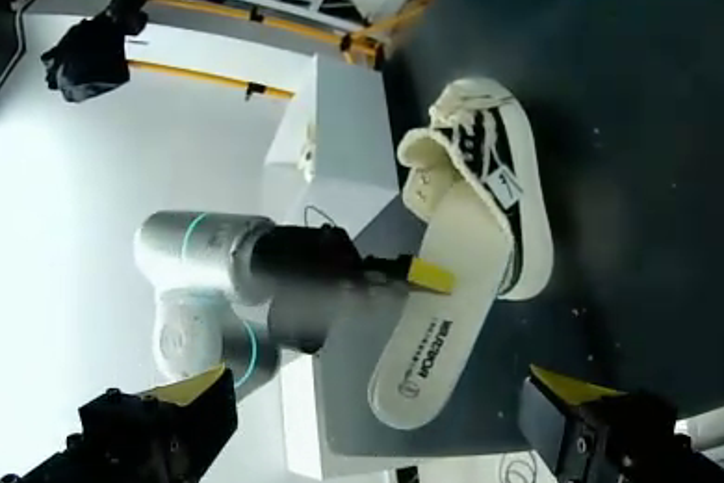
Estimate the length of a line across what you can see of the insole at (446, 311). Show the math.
Real size: about 6.6 cm
Edges: (409, 297), (482, 325)
Apparent size = sqrt((482 - 409)^2 + (325 - 297)^2) = 78 px
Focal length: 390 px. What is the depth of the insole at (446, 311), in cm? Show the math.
Depth = focal length * real size / apparent size = 390 * 6.6 / 78 = 33.0 cm
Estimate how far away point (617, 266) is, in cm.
27.8
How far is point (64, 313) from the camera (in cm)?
122.6
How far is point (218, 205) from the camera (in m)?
1.753
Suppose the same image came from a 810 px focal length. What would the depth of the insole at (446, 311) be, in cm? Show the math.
Depth = focal length * real size / apparent size = 810 * 6.6 / 78 = 68.5 cm
